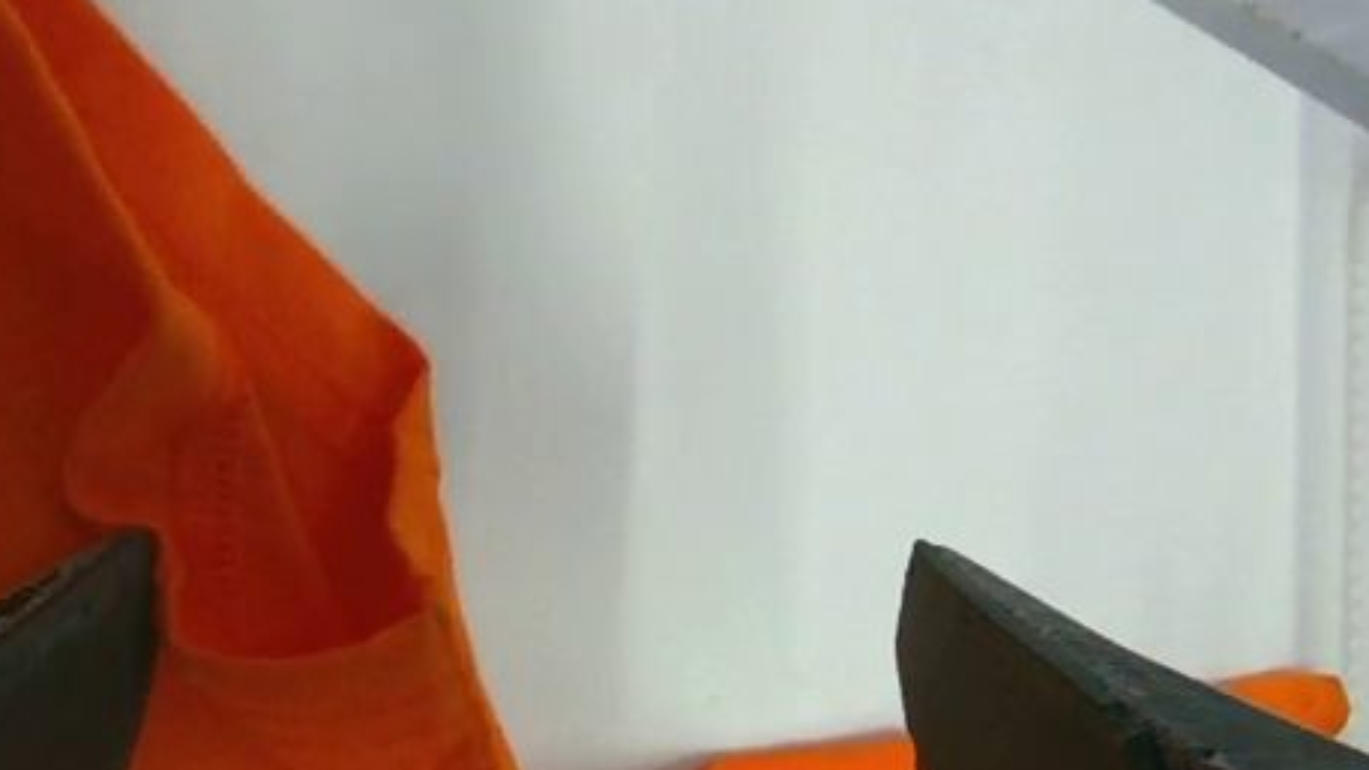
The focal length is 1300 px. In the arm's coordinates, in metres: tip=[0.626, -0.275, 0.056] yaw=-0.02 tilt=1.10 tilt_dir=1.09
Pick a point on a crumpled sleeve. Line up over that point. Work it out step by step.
Crumpled sleeve: pixel (259, 498)
Where the gripper would land: (394, 557)
Gap right in the picture ≈ -0.018 m
Gap up in the picture ≈ 0.008 m
Picture right, in the arm's axes = (cos(yaw), sin(yaw)) = (cos(-0.02), sin(-0.02)) = (1.000, -0.020)
Picture up, in the arm's axes = (-sin(yaw), cos(yaw)) = (0.020, 1.000)
Move = gap right · picture right + gap up · picture up = -0.018 · (1.000, -0.020) + 0.008 · (0.020, 1.000) = (-0.018, 0.008) m
Goal = tip + move = (0.626, -0.275) + (-0.018, 0.008) = (0.608, -0.267) m
Distance to move = √((-0.018)² + 0.008²) = 0.01970 m
Lined up before the move (within 0.02 m)? 0.01970 < 0.02, so yes
